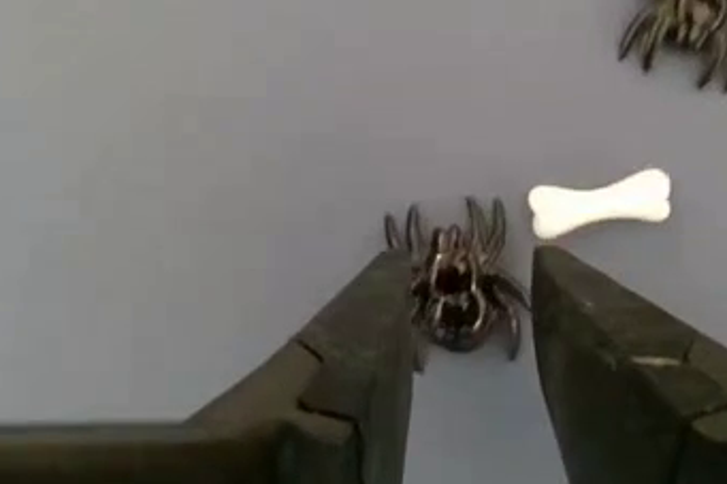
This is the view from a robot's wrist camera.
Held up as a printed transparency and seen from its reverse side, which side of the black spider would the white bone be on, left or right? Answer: Left.
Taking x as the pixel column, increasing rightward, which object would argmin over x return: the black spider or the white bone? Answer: The black spider.
